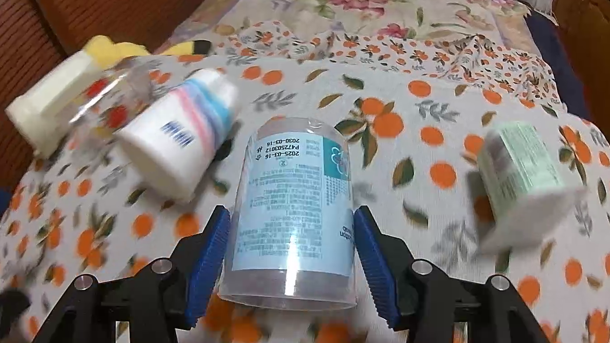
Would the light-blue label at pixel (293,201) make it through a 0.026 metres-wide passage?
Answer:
no
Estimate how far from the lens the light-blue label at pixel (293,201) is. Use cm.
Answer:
10.1 centimetres
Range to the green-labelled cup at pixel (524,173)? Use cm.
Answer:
10.8 centimetres
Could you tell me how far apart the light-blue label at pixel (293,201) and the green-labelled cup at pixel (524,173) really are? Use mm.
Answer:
121 millimetres
